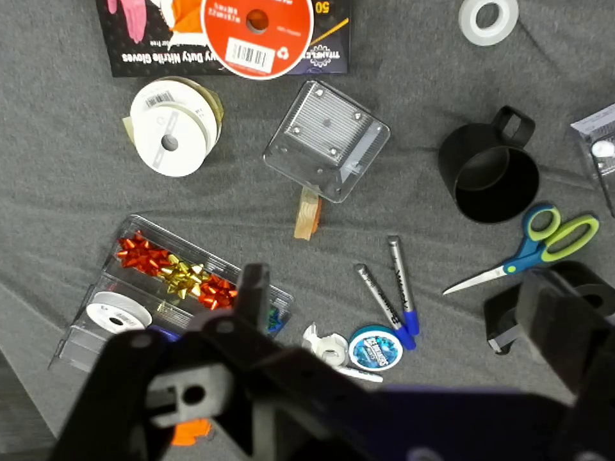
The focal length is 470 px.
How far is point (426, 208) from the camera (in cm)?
60.0
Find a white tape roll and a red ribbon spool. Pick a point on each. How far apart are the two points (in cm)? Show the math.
White tape roll: pixel (468, 22), depth ≈ 47.7 cm
Red ribbon spool: pixel (285, 32), depth ≈ 42.6 cm
Gap across the image ≈ 18.6 cm
Depth gap = 47.7 − 42.6 = 5.1 cm
Distance = √(gap across the image² + depth gap²) = √(18.6² + 5.1²) = 19.3 cm
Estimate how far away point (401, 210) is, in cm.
60.3
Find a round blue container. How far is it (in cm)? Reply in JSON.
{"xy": [376, 349], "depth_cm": 71.6}
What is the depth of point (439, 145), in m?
0.558
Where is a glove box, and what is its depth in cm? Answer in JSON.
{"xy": [150, 64], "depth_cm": 47.5}
